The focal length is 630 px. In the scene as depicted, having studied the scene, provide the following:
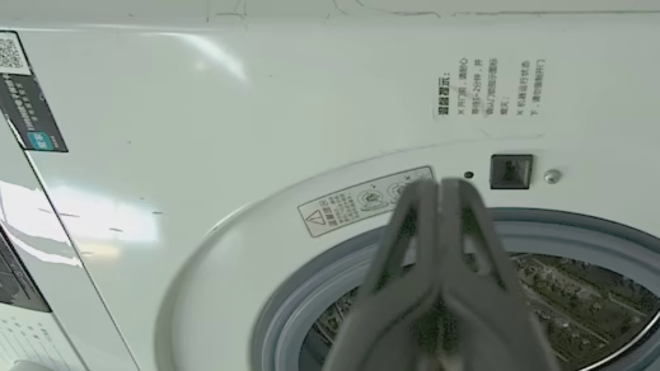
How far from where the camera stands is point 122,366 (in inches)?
18.35

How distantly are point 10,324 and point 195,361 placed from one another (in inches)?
4.82

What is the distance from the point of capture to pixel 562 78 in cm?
26.5

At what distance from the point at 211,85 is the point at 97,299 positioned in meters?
0.189

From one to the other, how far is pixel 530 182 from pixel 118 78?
0.692ft

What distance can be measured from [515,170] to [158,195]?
0.189 m

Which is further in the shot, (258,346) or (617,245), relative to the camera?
(258,346)

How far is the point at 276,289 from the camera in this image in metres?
0.415

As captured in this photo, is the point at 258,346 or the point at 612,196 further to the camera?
the point at 258,346

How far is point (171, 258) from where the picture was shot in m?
0.379

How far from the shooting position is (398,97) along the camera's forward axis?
0.284 meters

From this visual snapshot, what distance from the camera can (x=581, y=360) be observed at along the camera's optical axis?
0.604 meters

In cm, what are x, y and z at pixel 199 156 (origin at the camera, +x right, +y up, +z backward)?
(-6.4, 1.5, -32.3)

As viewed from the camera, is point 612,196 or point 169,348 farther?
point 169,348

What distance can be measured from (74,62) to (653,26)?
0.253 metres

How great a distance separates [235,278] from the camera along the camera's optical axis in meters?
0.409

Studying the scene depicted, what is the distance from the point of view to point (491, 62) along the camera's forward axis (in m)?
0.266

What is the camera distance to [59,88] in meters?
0.309

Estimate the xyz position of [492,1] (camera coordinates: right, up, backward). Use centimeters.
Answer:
(6.9, 8.0, -26.1)

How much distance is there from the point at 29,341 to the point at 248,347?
0.148 meters

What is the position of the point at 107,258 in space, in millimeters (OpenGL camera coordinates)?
(-127, -41, -387)
